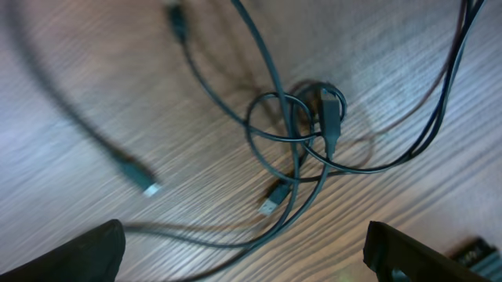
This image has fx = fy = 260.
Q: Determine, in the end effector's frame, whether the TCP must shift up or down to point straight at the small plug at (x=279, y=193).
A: Down
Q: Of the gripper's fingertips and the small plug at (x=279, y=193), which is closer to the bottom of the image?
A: The gripper's fingertips
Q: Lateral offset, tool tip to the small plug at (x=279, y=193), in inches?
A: Right by 1 inch
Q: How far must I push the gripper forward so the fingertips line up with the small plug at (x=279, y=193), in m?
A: 0.10 meters
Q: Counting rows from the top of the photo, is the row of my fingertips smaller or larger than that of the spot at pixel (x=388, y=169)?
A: Larger
